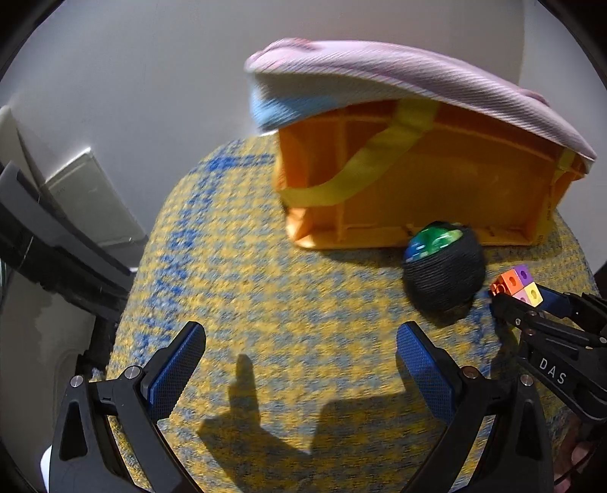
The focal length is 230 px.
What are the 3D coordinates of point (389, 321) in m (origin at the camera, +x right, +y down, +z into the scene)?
(0.062, 0.044, 0.148)

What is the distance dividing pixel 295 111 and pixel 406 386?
0.166 metres

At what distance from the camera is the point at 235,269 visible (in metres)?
0.183

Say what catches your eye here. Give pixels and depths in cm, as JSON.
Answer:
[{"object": "pink ribbed fabric", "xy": [398, 80], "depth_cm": 6.9}]

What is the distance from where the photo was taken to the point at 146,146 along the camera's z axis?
14.11 inches

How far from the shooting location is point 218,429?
0.113 metres

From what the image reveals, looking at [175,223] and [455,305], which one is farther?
[175,223]

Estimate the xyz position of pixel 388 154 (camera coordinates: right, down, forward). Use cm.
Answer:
(4.7, -5.5, 10.9)

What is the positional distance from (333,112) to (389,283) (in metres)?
0.124

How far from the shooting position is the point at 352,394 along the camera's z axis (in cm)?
12.3

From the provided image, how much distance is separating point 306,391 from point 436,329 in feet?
0.326

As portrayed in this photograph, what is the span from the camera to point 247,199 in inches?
9.10

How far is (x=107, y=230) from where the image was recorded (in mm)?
536

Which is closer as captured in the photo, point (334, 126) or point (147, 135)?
point (334, 126)

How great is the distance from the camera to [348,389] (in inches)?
4.92

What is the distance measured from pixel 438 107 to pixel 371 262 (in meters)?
0.123

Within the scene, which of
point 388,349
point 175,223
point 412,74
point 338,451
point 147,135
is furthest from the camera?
point 147,135

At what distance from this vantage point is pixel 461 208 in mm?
155
